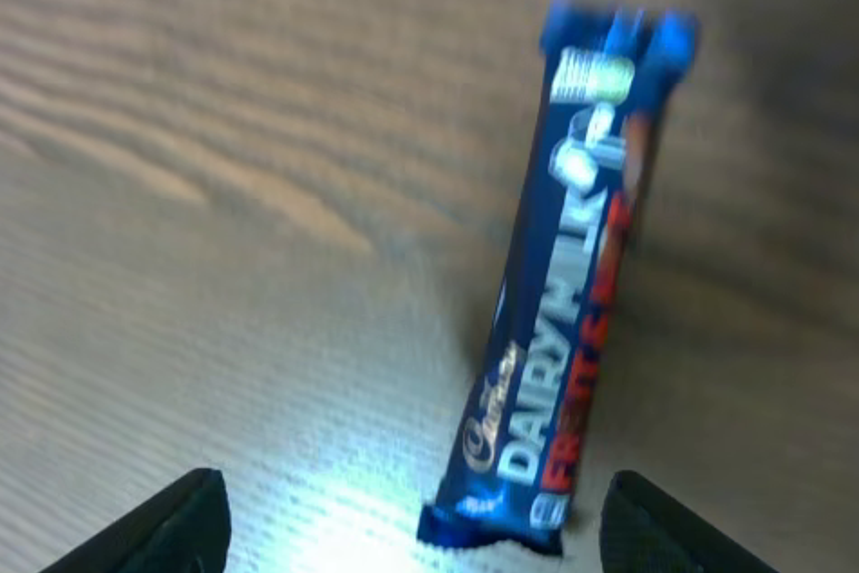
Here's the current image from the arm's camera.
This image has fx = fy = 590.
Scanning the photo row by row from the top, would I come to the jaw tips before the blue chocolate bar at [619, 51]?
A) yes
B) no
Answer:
B
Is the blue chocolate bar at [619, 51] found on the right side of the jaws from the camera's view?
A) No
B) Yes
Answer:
B
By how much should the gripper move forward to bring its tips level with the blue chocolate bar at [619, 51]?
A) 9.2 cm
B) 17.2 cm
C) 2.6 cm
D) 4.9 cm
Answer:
A
